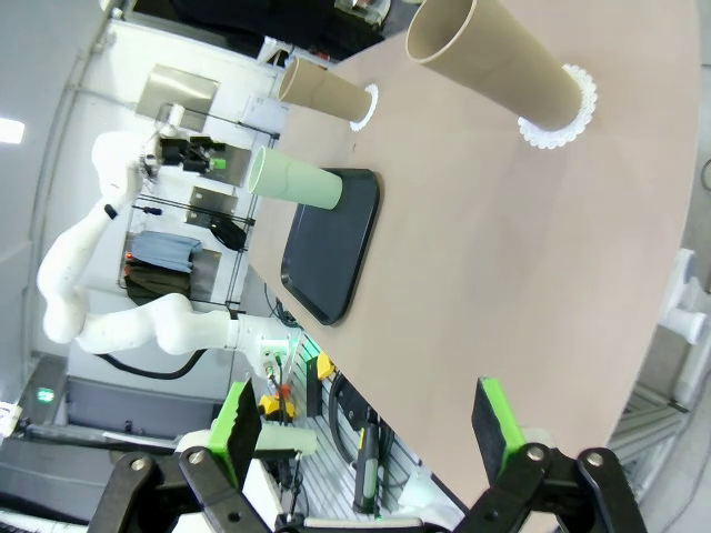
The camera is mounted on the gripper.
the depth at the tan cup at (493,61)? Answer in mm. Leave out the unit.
260

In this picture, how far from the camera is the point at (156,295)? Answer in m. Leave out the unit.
3.957

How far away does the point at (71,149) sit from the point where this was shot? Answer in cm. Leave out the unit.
332.1

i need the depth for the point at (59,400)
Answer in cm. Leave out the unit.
342.3

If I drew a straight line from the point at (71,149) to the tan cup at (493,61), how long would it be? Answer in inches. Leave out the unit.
178.3

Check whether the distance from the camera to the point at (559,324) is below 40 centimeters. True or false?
True

